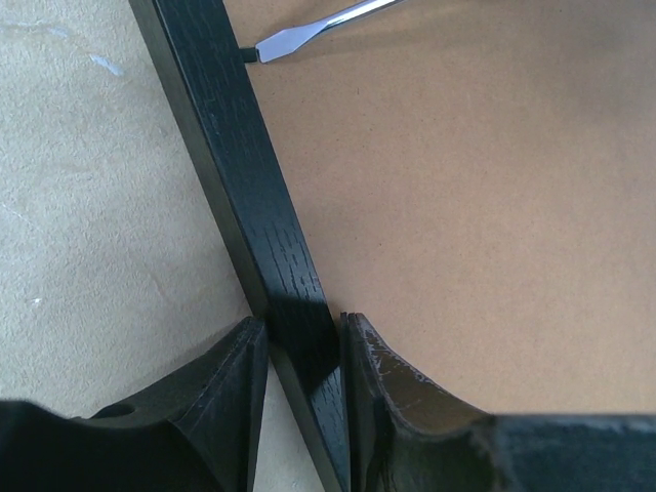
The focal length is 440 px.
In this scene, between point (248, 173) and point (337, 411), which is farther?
point (337, 411)

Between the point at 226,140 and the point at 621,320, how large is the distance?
0.237 m

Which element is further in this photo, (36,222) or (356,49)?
(356,49)

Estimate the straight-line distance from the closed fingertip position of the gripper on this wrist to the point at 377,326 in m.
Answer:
0.034

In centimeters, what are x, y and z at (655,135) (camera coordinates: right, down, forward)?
(18.2, -6.1, 24.2)

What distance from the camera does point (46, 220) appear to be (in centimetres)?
12.5

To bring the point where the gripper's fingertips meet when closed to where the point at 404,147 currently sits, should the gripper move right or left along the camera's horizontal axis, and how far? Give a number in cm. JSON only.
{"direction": "right", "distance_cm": 3.7}

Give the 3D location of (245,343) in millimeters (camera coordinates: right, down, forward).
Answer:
(-21, 25, 112)

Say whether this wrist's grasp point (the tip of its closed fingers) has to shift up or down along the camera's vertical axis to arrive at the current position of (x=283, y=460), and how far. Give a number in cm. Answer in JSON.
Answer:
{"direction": "down", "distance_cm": 5.6}

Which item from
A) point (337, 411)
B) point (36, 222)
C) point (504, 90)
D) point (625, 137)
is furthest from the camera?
point (625, 137)

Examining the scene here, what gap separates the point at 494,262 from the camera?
193 mm

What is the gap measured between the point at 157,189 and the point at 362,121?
74 millimetres

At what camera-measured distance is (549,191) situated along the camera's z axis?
0.677ft

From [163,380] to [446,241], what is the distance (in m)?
0.126

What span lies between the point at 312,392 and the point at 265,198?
0.065m

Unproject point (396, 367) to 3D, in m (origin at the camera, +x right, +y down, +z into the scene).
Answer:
(0.015, 0.026, 0.096)

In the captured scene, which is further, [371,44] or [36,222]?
[371,44]

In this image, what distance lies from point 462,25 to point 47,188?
0.160 meters

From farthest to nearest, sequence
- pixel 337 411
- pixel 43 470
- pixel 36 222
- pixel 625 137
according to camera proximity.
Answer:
pixel 625 137 > pixel 337 411 > pixel 36 222 > pixel 43 470

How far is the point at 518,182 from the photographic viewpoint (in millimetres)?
196

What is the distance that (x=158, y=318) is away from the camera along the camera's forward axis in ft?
0.465

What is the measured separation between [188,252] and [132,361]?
0.038 m

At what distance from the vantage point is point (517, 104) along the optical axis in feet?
0.632

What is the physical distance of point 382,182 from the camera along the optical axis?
0.164 m

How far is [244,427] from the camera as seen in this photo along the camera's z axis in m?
0.099

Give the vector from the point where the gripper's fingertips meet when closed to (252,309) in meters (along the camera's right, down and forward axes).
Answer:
(-0.018, -0.005, 0.003)

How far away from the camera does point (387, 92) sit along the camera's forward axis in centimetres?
16.2
